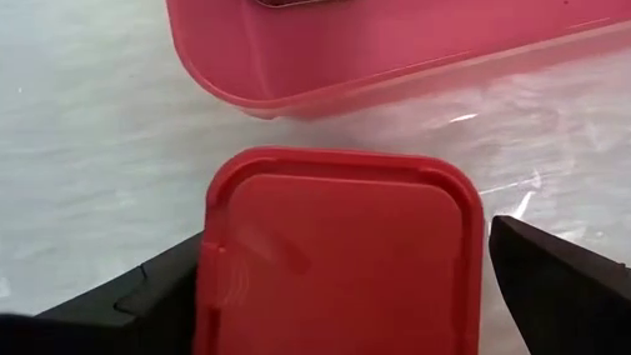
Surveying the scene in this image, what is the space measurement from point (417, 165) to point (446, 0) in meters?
0.106

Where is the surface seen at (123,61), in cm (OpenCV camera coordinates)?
(-7.4, -4.4, 15.7)

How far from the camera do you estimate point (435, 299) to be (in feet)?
0.226

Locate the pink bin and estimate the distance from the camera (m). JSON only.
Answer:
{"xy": [459, 24], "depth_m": 0.148}

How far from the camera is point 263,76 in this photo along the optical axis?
0.151 m

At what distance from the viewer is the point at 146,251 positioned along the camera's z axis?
15.4cm

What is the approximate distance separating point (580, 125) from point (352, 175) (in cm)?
12.2

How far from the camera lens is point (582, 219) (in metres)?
0.147

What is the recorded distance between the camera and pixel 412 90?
5.89 inches

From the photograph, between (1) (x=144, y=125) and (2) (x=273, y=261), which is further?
(1) (x=144, y=125)

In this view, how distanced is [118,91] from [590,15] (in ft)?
0.598

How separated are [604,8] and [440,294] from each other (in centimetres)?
14.4

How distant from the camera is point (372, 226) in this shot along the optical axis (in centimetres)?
6.9

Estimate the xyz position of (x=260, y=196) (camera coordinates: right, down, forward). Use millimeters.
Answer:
(-9, 3, 71)

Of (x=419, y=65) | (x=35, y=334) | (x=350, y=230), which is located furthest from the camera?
(x=419, y=65)

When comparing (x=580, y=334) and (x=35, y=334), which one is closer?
(x=35, y=334)

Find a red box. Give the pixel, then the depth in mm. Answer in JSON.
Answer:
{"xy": [340, 269], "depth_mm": 69}

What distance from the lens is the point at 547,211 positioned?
0.484 ft

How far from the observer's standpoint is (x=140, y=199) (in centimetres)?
15.5
